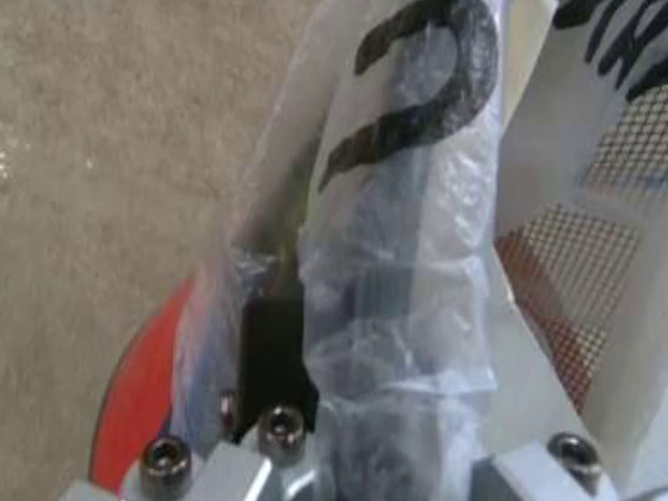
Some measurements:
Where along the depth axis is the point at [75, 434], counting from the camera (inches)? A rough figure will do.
16 in
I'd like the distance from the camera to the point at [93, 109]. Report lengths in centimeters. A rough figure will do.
52 cm
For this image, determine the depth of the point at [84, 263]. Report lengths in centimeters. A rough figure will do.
46 cm
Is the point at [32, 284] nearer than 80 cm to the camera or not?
Yes
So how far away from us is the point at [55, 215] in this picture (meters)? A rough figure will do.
0.46 m
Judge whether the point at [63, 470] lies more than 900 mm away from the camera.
No
